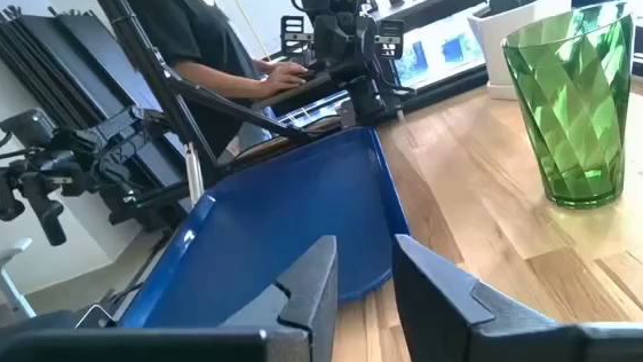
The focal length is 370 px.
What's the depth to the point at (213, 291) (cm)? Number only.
46.3
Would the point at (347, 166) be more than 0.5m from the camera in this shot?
yes
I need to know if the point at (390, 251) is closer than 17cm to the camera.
no
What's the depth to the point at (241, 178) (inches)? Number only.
29.2
